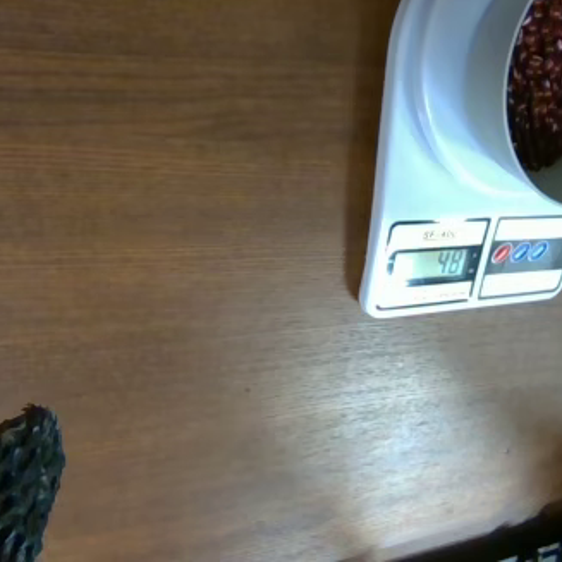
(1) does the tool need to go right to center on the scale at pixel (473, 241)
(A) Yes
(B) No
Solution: A
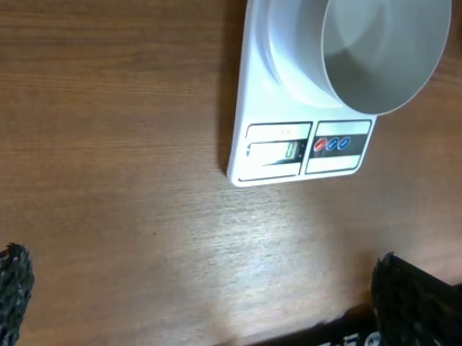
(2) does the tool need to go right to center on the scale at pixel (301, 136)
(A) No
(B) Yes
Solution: B
